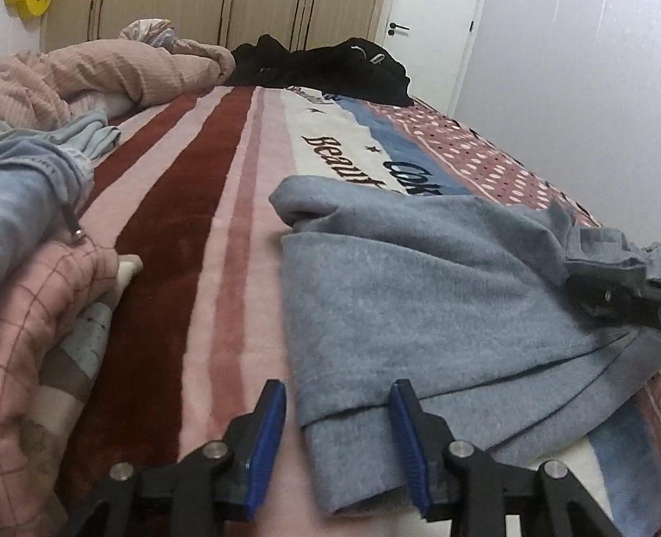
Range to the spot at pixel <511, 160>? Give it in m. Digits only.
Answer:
0.645
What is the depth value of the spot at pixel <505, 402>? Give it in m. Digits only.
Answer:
0.125
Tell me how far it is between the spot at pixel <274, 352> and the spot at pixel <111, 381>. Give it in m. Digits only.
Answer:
0.085
